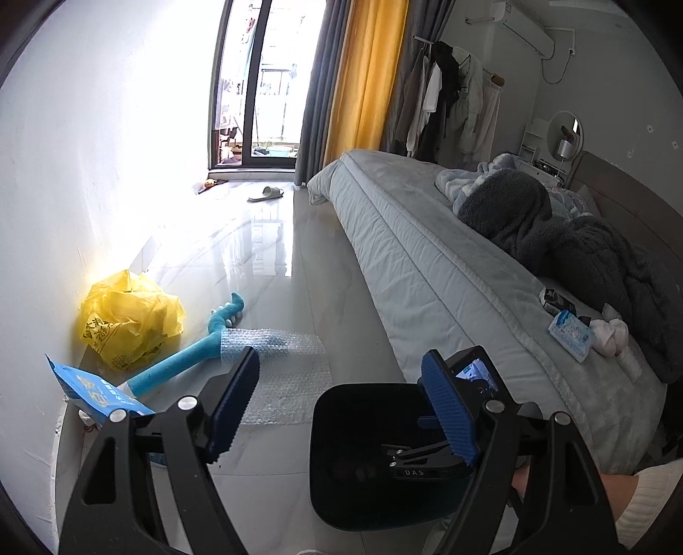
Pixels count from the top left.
What is the depth value of the slipper @ (x=267, y=194), in m?
Answer: 1.62
please estimate depth for the bed @ (x=427, y=265)
Use m.
Answer: 0.48
From where this photo was taken, how far away is pixel (x=515, y=127), in m?
Answer: 1.88
